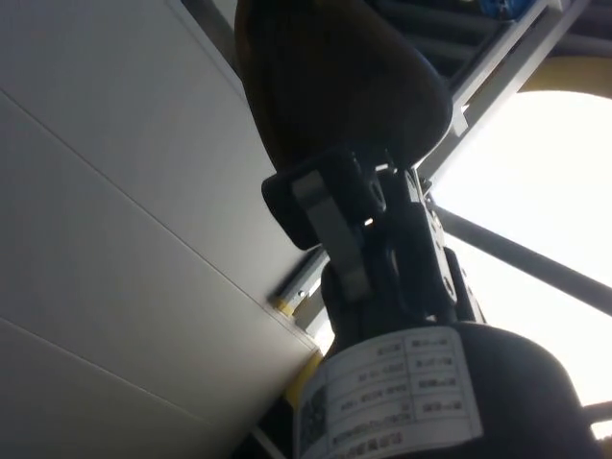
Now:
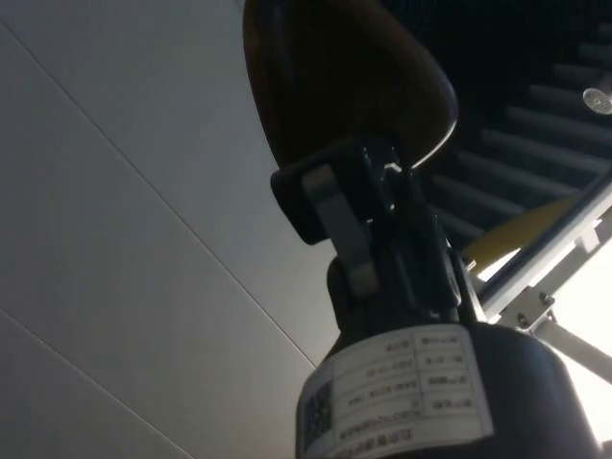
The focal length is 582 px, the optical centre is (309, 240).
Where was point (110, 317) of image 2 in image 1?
[4, 251]
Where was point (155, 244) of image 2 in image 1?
[38, 171]
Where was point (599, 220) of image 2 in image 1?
[467, 105]
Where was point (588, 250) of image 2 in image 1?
[458, 134]
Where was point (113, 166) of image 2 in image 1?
out of view
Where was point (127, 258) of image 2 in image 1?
[11, 189]
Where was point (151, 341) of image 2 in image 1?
[52, 270]
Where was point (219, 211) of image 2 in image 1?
[102, 131]
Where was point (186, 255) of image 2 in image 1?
[74, 180]
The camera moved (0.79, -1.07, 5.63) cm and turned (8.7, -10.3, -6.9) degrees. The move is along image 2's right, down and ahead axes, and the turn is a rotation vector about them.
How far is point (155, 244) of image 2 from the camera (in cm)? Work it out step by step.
Same point in image 1: (38, 171)
Lens distortion: small
Corrected for the turn = (38, 171) rotated by (-8.7, 10.3, 6.9) degrees = (163, 238)
Parallax in x = 163 − 155 = 8 px, too small to triangulate
Estimated depth ≈ 130.1 cm
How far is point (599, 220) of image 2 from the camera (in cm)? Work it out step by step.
Same point in image 1: (467, 105)
Lens distortion: small
Corrected for the turn = (467, 105) rotated by (-8.7, 10.3, 6.9) degrees = (592, 217)
Parallax in x = 592 − 599 = -7 px, too small to triangulate
Estimated depth ≈ 206.6 cm
